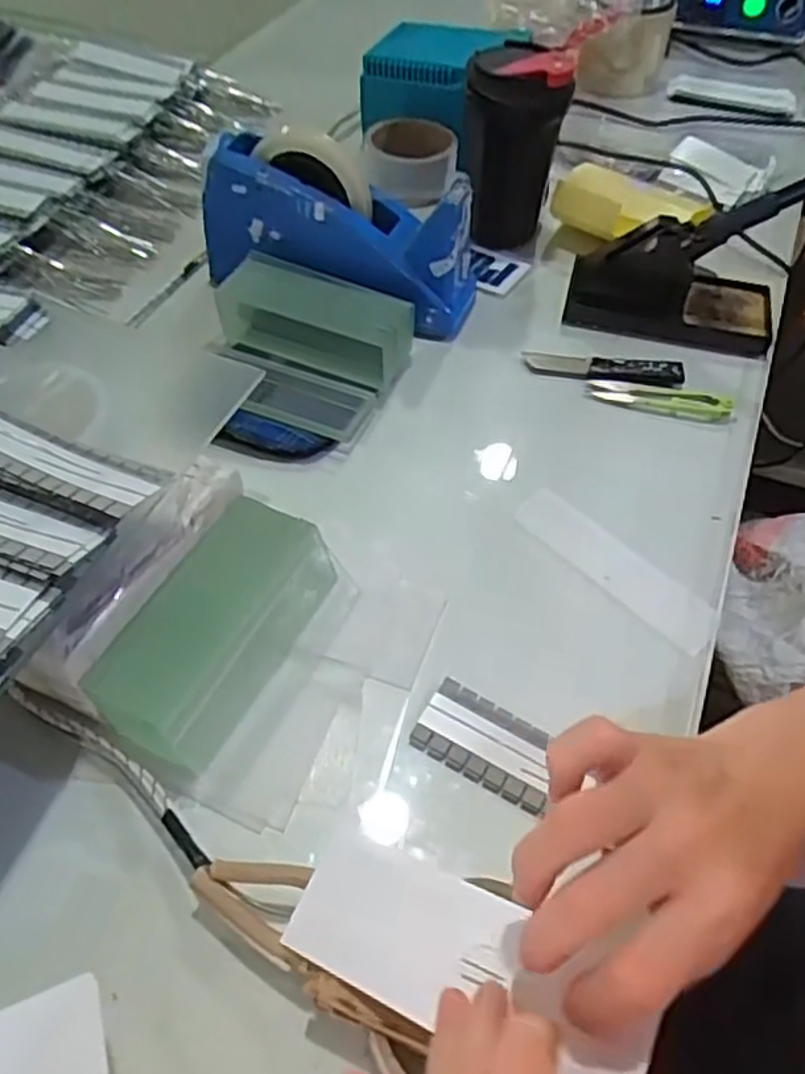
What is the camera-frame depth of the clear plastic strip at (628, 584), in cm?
48.3
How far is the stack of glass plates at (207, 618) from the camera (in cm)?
41.9
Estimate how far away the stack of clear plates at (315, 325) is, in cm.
57.6
